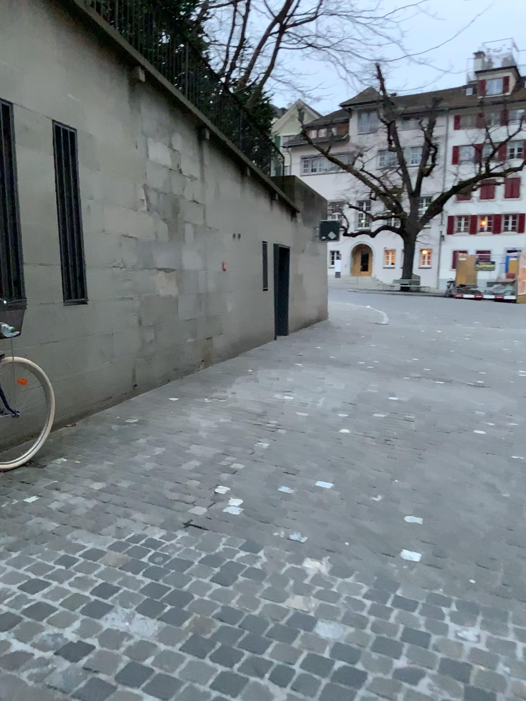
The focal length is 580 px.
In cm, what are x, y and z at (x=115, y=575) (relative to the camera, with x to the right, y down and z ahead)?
(-61, 97, 243)

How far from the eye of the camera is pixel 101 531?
282 cm

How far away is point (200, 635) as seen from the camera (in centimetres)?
207

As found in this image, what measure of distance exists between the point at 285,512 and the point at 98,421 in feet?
6.90

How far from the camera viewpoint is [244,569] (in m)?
2.55

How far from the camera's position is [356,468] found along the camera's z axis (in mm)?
3945

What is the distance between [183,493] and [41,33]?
144 inches

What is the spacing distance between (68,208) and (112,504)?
2662 millimetres

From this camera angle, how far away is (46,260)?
4434 mm

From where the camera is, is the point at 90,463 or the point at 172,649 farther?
the point at 90,463

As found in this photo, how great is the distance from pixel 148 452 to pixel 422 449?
6.75ft

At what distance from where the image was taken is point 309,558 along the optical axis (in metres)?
2.68

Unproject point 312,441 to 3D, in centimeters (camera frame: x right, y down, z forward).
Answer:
(39, 77, 452)

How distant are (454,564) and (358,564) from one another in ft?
1.51

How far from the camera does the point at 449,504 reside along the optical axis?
11.2 ft

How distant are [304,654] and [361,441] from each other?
2.68 m

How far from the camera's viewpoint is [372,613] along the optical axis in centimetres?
227

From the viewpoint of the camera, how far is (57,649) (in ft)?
6.41

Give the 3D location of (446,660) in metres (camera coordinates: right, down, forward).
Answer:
(0.64, 1.10, 2.01)
